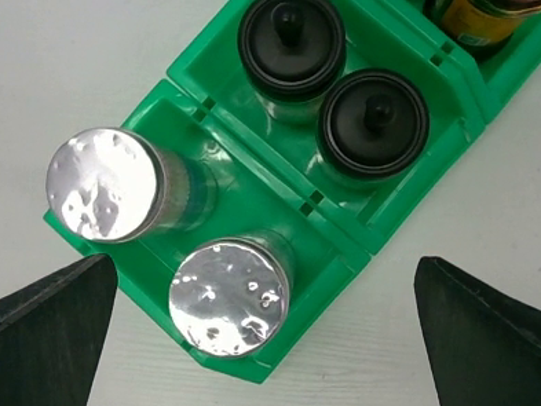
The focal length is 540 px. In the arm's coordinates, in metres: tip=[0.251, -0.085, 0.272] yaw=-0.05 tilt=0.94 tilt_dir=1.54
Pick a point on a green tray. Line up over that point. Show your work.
Green tray: pixel (375, 222)
Spot straight below the gripper: (283, 250)
Gap right in the picture ≈ 0.059 m
Gap up in the picture ≈ 0.017 m
Picture right, in the arm's axes = (cos(yaw), sin(yaw)) = (cos(-0.05), sin(-0.05)) = (0.999, -0.050)
Picture up, in the arm's axes = (-sin(yaw), cos(yaw)) = (0.050, 0.999)
Move = gap right × picture right + gap up × picture up = 0.059 × (0.999, -0.050) + 0.017 × (0.050, 0.999) = (0.060, 0.014) m
New position = tip + move = (0.251, -0.085) + (0.060, 0.014) = (0.311, -0.071) m
Distance to move = √(0.060² + 0.014²) = 0.062 m
Lined up to begin with (within 0.02 m)? 0.062 ≥ 0.02, so no
